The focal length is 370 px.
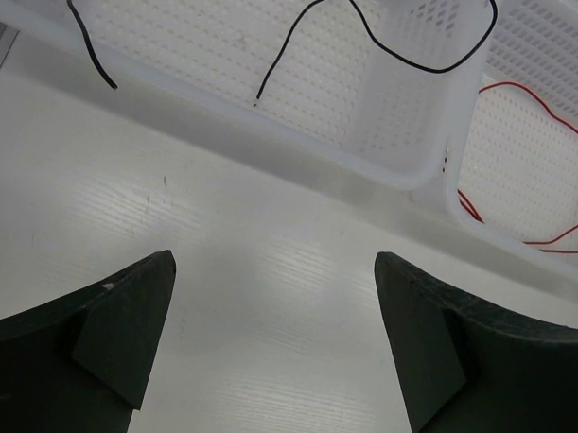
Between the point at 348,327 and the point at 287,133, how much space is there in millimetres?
220

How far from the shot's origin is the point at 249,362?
34.6cm

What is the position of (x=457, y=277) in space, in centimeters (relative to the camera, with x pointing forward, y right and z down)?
(42.9, 19.6, 7.1)

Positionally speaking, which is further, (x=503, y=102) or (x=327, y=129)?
(x=503, y=102)

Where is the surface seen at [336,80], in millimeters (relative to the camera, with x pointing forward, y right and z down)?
(386, 49, -142)

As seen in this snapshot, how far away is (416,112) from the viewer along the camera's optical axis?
0.33 meters

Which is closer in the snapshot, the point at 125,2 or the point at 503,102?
the point at 125,2

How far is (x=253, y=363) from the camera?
1.138 feet

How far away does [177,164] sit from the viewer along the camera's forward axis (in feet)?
1.10

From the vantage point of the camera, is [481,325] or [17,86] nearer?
[481,325]

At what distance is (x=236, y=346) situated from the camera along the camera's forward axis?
13.49 inches

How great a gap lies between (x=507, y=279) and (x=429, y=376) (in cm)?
42.9

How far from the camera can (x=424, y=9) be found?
36.7 cm

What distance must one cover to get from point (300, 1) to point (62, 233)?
0.32m

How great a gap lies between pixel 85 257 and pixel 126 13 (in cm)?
21.5

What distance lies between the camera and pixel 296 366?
1.183 feet

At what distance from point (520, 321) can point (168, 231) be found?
0.30 metres

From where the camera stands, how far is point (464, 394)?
7.7cm

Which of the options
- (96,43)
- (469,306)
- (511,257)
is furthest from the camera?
(511,257)

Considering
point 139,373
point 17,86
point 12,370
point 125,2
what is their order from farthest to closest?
point 125,2
point 17,86
point 139,373
point 12,370

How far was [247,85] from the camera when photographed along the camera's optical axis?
0.35m

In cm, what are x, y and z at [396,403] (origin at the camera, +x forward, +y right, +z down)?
(39.5, 11.6, 20.1)

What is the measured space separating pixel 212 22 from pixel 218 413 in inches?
14.29
